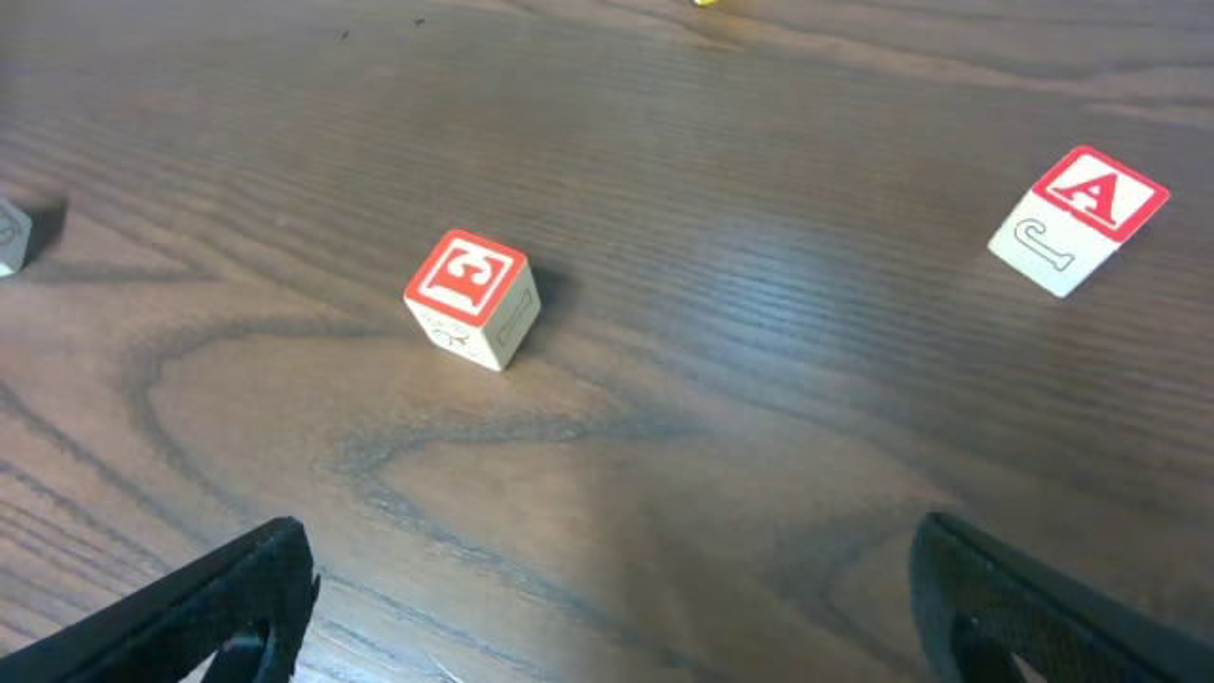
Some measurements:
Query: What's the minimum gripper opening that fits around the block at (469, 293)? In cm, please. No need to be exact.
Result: about 4 cm
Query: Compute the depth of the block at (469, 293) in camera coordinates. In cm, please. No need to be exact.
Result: about 19 cm
